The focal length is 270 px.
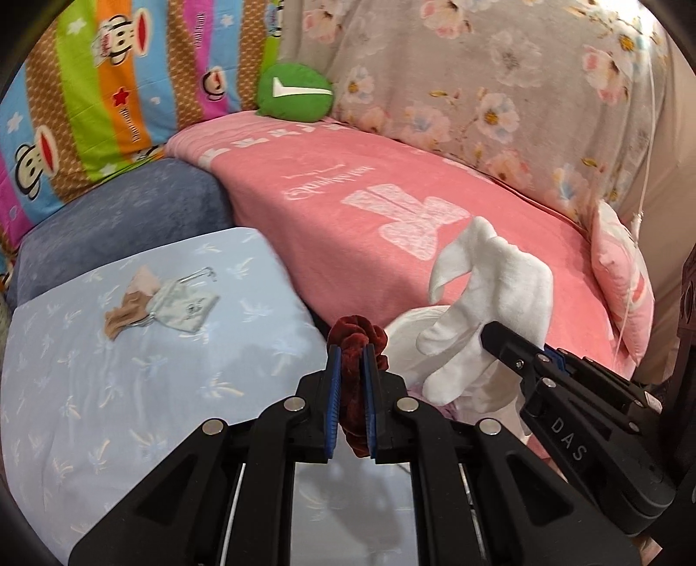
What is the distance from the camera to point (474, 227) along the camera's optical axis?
15.1cm

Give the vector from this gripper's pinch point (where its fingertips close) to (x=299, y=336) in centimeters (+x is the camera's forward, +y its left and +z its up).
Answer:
(21.5, 7.2, -3.4)

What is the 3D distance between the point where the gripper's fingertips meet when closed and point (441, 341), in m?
0.070

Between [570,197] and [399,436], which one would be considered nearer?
[399,436]

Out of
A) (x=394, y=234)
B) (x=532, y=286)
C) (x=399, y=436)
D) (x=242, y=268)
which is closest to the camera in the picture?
(x=399, y=436)

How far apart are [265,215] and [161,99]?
0.675m

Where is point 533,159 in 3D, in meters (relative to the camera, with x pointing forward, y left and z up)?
(0.681, -0.608, 0.422)

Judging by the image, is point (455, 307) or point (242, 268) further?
point (242, 268)

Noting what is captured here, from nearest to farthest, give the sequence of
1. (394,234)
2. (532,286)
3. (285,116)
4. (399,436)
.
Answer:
(399,436) < (532,286) < (394,234) < (285,116)

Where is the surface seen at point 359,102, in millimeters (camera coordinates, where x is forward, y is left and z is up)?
(944, -25, 769)

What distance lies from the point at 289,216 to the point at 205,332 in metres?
0.292

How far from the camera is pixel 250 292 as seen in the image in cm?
38.0

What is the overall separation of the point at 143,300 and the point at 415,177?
0.694m

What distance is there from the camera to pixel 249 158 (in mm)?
626

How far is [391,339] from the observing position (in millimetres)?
353

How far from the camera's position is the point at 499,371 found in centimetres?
15.0

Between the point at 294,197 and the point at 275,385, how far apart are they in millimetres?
371

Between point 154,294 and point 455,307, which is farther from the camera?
point 154,294

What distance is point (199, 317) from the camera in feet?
1.074

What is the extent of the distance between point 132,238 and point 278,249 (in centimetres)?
39.3

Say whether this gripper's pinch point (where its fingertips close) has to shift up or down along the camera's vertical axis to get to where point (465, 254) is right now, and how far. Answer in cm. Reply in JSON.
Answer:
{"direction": "up", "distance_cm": 5.4}

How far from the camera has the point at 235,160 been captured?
617mm

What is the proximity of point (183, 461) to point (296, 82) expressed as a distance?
1293 mm

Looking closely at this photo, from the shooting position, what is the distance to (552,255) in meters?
0.541

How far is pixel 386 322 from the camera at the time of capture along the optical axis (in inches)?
18.79

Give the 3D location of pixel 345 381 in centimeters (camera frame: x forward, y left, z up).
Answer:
(11.0, 0.4, -4.2)

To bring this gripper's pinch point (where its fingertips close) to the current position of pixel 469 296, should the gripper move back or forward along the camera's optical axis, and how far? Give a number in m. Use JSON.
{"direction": "forward", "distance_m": 0.024}
